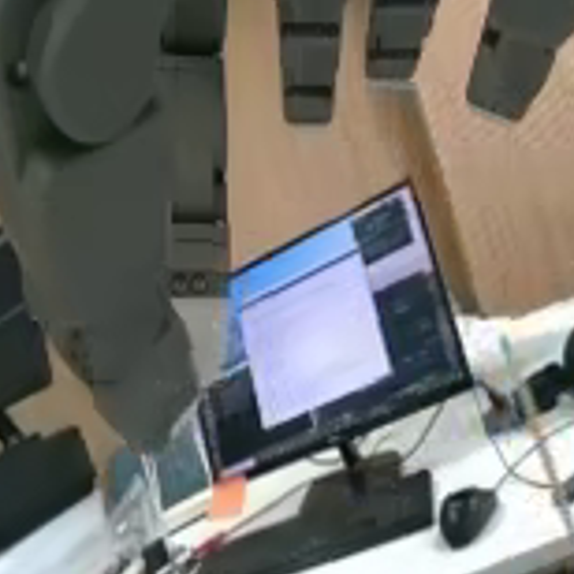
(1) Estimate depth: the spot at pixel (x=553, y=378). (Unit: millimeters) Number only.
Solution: 938
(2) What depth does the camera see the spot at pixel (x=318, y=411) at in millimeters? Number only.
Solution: 1006
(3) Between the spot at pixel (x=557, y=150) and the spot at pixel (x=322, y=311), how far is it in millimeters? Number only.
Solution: 1854
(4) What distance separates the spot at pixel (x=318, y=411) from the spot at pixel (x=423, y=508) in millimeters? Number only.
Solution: 283
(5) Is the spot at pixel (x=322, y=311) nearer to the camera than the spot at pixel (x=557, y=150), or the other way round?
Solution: spot at pixel (x=322, y=311)
